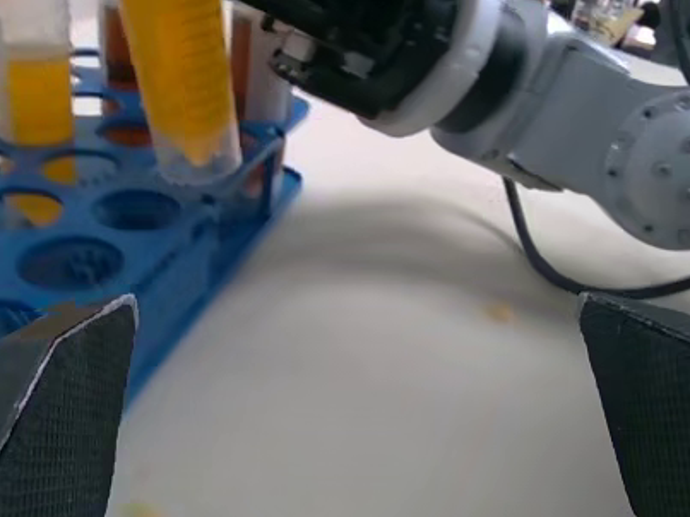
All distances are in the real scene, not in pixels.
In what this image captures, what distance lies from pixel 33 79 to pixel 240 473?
15.2cm

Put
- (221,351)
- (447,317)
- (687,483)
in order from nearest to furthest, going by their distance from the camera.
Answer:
(687,483), (221,351), (447,317)

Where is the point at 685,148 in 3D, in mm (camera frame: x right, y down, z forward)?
(115, -37, 235)

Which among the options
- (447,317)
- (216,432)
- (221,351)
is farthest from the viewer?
(447,317)

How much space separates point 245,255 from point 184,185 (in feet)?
0.177

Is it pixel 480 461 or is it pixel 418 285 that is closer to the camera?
pixel 480 461

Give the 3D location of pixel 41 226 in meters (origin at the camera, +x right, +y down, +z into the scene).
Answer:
(-0.088, -0.009, 0.190)

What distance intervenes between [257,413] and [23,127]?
13.3 cm

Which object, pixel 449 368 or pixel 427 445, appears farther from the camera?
pixel 449 368

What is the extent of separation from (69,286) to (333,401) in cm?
8.6

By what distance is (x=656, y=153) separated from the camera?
9.38 inches

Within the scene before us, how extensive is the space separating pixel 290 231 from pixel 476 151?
90mm

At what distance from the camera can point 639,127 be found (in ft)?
0.789

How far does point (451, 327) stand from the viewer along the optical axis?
252mm

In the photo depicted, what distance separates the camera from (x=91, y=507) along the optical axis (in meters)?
0.079

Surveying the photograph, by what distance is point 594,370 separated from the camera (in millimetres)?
99

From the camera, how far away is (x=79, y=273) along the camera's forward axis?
0.189 meters

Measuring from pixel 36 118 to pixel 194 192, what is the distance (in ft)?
0.219

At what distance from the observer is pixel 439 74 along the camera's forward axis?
0.688 feet

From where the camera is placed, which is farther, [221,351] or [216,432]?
[221,351]

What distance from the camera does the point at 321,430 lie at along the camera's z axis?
19.7 centimetres

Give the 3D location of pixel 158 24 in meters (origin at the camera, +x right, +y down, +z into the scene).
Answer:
(-0.053, -0.067, 0.189)

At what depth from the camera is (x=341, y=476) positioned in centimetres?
18.4
